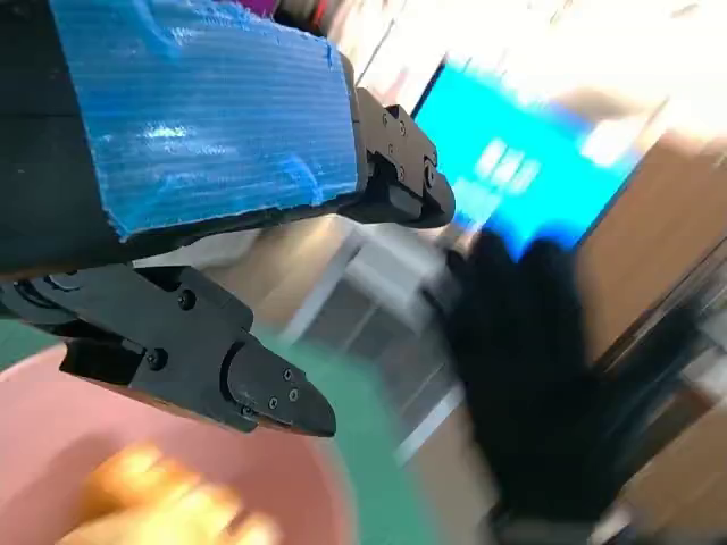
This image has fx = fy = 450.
I'd like to know the distance between point 103,400 and the bowl seen at 47,454. (Unit: cm)
4.0 centimetres
So how far away from us is point 103,400 in this picture? (Unit: cm)
27.9 centimetres
Between the bowl seen at 47,454 and point 199,430, which is nearer the lens?
The bowl seen at 47,454
Work out how far point 140,430 is from the camera's viewpoint. (Unit: cm)
30.3 centimetres
what depth is point 303,445 at
(Unit: cm)
31.0 centimetres
